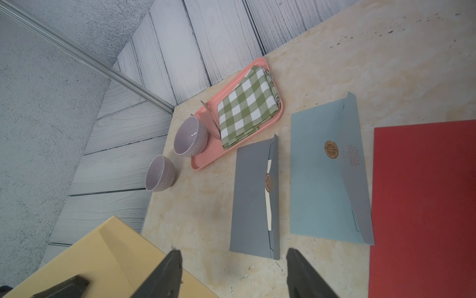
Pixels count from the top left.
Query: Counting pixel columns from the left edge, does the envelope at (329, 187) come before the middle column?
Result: no
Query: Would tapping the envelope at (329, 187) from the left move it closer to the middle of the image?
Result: no
